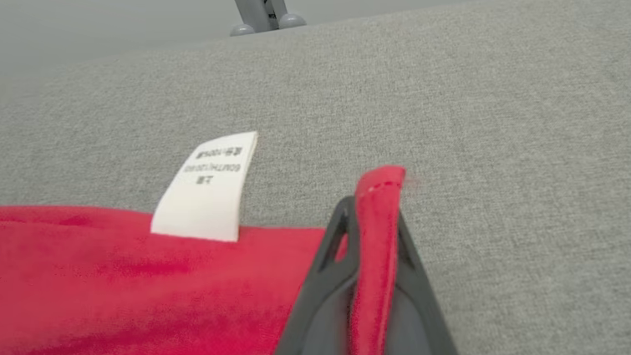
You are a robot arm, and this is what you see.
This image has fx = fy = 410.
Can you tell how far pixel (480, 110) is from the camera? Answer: Its depth is about 7.8 inches.
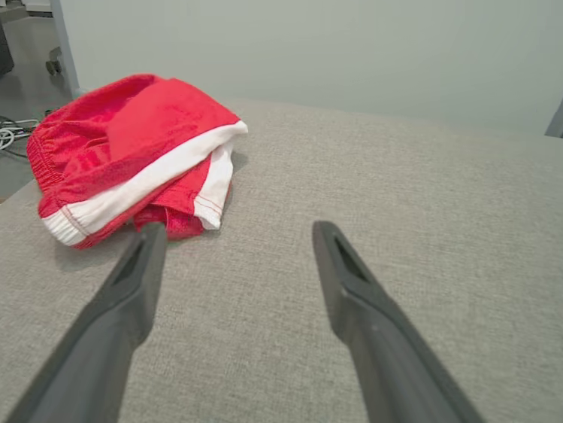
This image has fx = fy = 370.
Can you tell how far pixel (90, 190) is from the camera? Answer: Its depth is about 8.2 inches.
